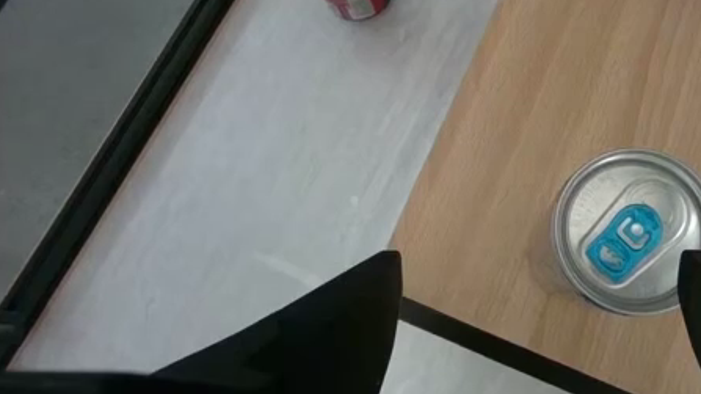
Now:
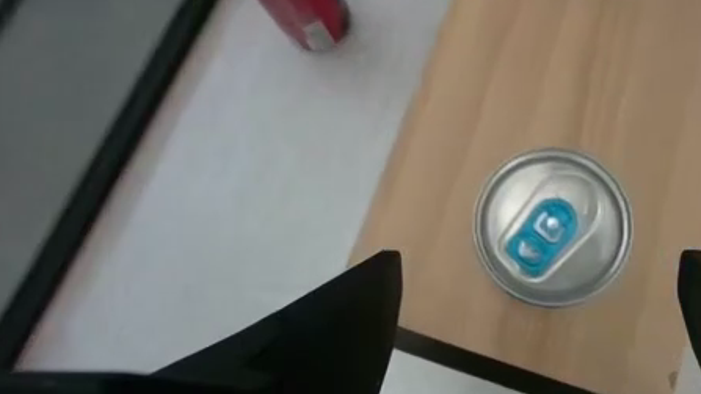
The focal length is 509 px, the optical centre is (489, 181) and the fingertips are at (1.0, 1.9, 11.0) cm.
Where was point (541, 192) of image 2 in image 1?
[627, 196]
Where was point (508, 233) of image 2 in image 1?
[590, 235]
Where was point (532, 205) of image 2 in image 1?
[616, 209]
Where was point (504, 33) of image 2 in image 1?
[561, 20]
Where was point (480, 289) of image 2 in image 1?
[522, 280]
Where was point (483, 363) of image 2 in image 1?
[515, 352]
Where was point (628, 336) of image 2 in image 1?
[667, 339]
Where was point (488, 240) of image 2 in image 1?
[568, 241]
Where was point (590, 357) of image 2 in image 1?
[627, 357]
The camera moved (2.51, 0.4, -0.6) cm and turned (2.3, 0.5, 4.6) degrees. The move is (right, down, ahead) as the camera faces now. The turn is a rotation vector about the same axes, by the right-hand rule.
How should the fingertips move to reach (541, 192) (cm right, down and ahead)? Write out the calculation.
Match in image 1: (627, 196)
Lens distortion: small
With the camera's turn undone = (627, 196) rotated by (-2.3, -0.5, -4.6) degrees = (624, 205)
Shift in x = 624 - 541 = 83 px
Pixels from centre = 624 - 489 = 135 px
Depth = (focal length * move right - pixels from centre * move ahead) / shift = (509 * 2.51 - 135 * (-0.6)) / 83 = (1277.59 - (-81)) / 83 = 1358.59 / 83 = 16.4 cm
Right of the camera = (x - centre x) * depth / focal length = (541 - 489) * 16.4 / 509 = 1.7 cm
Down from the camera = (y - centre y) * depth / focal length = (192 - 181) * 16.4 / 509 = 0.4 cm
Offset = (right, down, depth) - fingertips = (1.7, 0.4, 16.4) - (1.0, 1.9, 11.0) = (0.7, -1.5, 5.4) cm
Between the fingers? no
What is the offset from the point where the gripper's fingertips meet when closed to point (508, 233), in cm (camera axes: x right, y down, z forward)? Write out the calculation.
Match in image 1: (590, 235)
Lens distortion: small
With the camera's turn undone = (590, 235) rotated by (-2.3, -0.5, -4.6) degrees = (591, 247)
Shift in x = 591 - 508 = 83 px
Pixels from centre = 591 - 489 = 102 px
Depth = (focal length * move right - pixels from centre * move ahead) / shift = (509 * 2.51 - 102 * (-0.6)) / 83 = (1277.59 - (-61.2)) / 83 = 1338.79 / 83 = 16.1 cm
Right of the camera = (x - centre x) * depth / focal length = (508 - 489) * 16.1 / 509 = 0.6 cm
Down from the camera = (y - centre y) * depth / focal length = (233 - 181) * 16.1 / 509 = 1.6 cm
Offset = (right, down, depth) - fingertips = (0.6, 1.6, 16.1) - (1.0, 1.9, 11.0) = (-0.4, -0.3, 5.1) cm
Between the fingers? no
